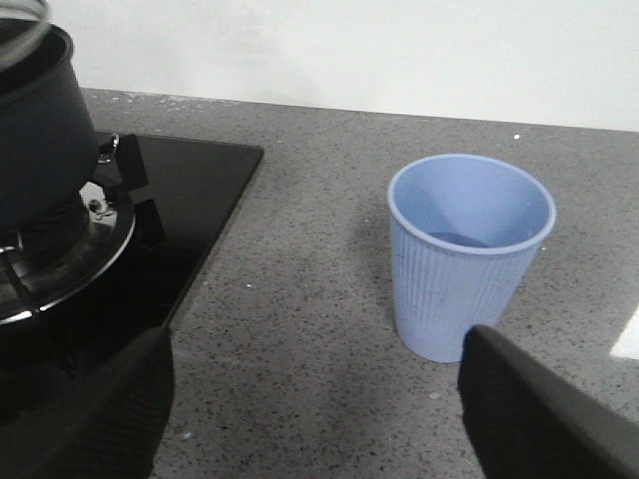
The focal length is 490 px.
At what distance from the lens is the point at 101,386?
0.09 m

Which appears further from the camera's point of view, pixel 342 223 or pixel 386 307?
pixel 342 223

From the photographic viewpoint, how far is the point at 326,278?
1.156 ft

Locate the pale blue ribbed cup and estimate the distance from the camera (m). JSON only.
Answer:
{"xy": [470, 250], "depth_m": 0.222}

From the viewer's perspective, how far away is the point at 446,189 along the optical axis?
300mm

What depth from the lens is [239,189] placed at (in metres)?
0.42

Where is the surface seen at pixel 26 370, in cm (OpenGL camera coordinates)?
(-17.6, -8.4, -29.2)

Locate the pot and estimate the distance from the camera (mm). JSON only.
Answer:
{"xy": [40, 131], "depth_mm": 280}

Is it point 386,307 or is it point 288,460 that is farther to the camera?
point 386,307

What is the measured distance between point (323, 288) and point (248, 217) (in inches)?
4.02

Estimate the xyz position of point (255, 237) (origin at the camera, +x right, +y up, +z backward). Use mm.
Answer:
(-54, -6, -388)

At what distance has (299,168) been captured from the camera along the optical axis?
45.7 centimetres

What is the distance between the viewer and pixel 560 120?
1.639ft

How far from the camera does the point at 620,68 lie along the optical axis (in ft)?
1.50

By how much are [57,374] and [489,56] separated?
1.456 ft

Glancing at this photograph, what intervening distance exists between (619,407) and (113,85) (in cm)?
57.3

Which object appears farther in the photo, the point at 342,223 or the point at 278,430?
the point at 342,223

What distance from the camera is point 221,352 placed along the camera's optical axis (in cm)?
30.7

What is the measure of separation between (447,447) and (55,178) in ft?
0.90
